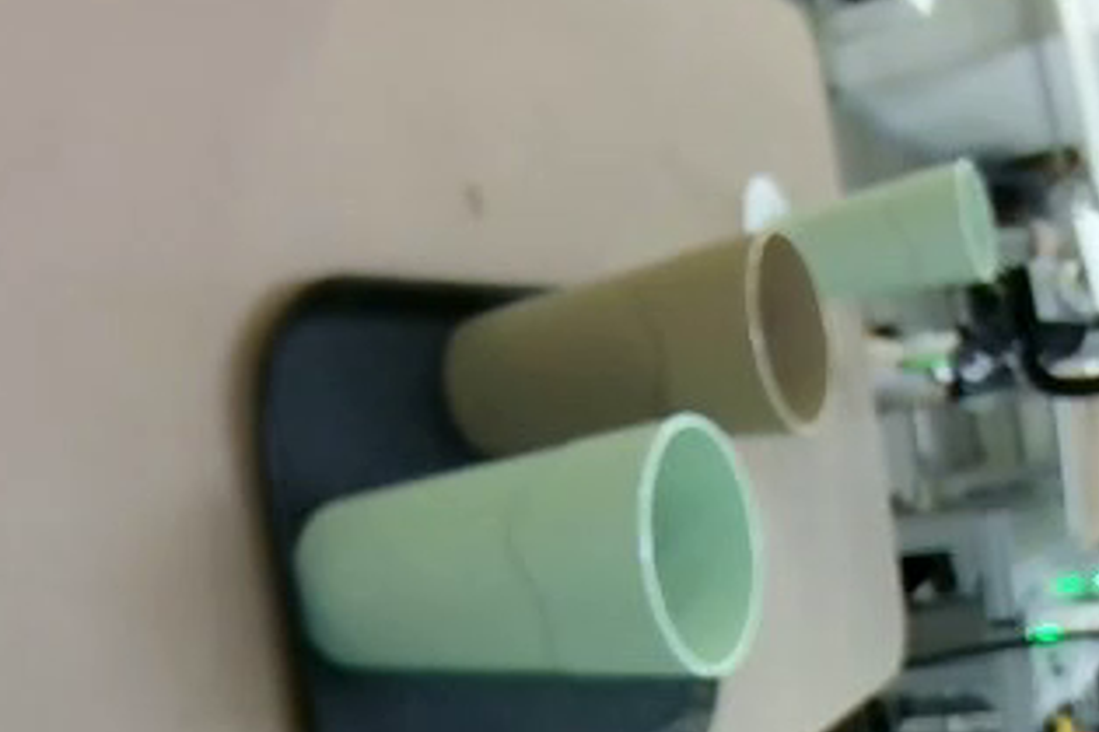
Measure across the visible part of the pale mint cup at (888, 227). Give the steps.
Real span ≈ 7.5 cm
Endpoints: (879, 188), (905, 294)
Apparent span = sqrt((905 - 879)^2 + (294 - 188)^2) = 109 px
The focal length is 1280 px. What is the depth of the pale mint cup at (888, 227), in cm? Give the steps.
Distance = focal length * real span / apparent span = 1280 * 7.5 / 109 = 88.1 cm
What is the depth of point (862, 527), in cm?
103.9
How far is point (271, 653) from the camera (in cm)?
46.2
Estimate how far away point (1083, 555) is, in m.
2.395
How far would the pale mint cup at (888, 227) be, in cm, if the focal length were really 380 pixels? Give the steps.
Distance = focal length * real span / apparent span = 380 * 7.5 / 109 = 26.1 cm
